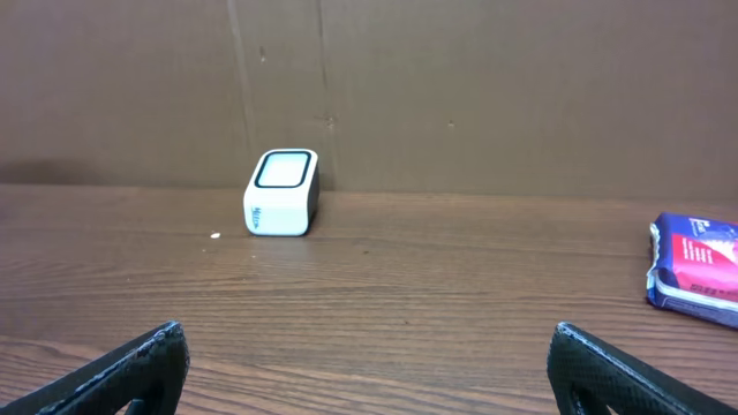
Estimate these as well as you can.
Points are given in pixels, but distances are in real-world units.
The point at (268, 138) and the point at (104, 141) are 13 in apart.
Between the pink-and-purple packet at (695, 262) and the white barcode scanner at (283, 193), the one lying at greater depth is the white barcode scanner.
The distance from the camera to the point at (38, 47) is 26 in.
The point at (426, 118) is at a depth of 23 in.
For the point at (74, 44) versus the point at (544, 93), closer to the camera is the point at (544, 93).
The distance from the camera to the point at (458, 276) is 17 in.
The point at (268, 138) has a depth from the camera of 26 in.
